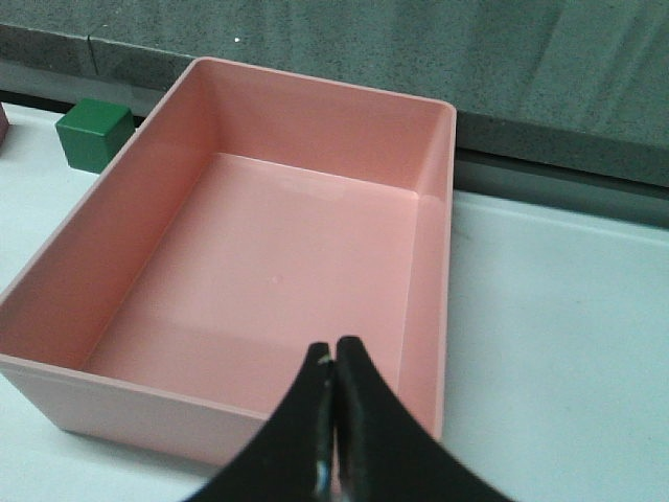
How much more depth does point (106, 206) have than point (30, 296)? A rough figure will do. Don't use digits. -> Six centimetres
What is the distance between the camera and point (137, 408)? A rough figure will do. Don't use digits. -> Twenty-seven centimetres
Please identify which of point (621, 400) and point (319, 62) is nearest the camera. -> Point (621, 400)
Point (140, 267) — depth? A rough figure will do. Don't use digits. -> Forty-two centimetres
